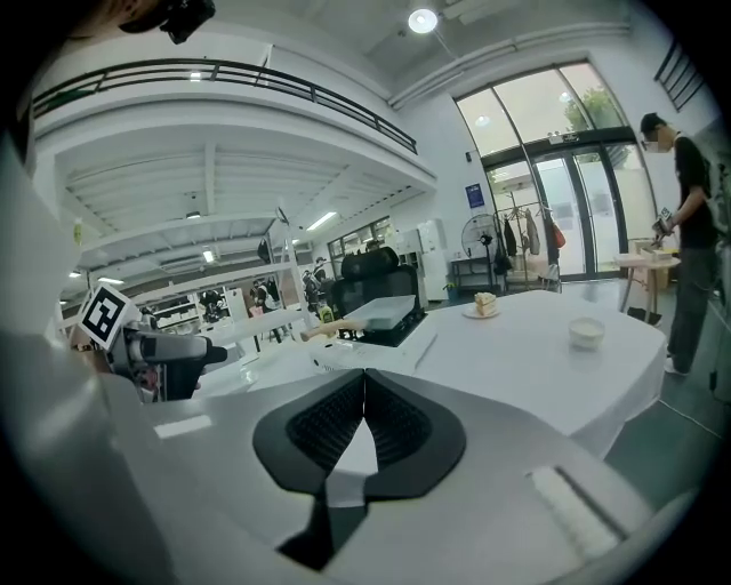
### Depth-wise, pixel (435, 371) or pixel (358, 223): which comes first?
Pixel (435, 371) sits closer.

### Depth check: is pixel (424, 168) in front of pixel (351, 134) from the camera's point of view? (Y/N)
N

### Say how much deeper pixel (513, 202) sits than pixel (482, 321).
Close to 5.2ft.

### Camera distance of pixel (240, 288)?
That's 16.7ft.

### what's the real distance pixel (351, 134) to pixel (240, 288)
Straight line: 18.6ft.

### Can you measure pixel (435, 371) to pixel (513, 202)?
Somewhere around 10.5ft.

